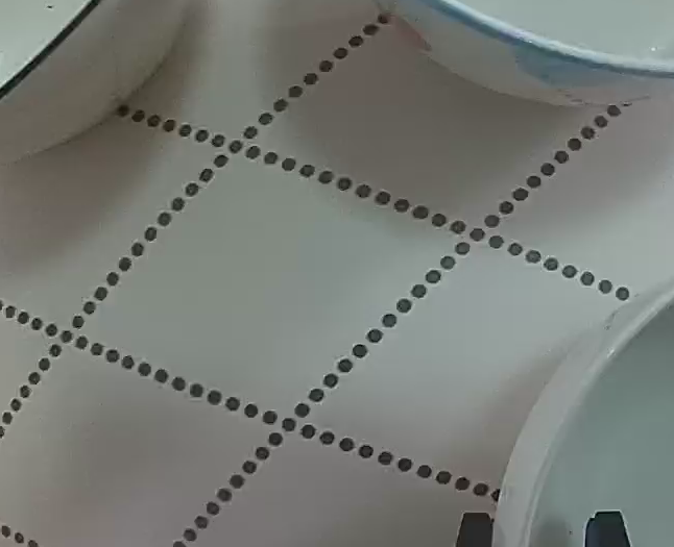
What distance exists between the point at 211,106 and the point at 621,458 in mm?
130

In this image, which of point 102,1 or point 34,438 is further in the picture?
point 34,438

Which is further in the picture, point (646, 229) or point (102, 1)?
point (646, 229)

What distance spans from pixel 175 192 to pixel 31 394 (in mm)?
63

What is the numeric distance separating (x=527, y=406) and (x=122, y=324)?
0.330 ft

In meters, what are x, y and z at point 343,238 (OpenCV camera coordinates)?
(0.001, -0.008, 0.150)

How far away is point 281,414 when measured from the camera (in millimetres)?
147

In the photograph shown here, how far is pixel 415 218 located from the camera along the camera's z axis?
149mm

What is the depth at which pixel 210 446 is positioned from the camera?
0.487 feet

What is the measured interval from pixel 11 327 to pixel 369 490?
0.10 meters

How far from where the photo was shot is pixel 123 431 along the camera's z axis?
150 millimetres

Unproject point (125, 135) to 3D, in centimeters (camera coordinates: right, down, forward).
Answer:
(-5.6, -3.5, 15.6)

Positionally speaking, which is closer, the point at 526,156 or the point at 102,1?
the point at 102,1

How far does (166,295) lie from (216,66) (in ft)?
0.19

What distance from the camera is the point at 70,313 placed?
0.15m

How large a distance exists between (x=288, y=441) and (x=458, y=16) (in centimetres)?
10.1

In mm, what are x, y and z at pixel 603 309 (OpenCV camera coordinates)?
(63, 8, 143)

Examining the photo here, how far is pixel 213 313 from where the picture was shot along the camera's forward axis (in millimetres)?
151

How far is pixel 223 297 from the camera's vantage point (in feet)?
0.49

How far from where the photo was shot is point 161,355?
0.495 ft

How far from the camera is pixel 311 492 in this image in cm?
14.6
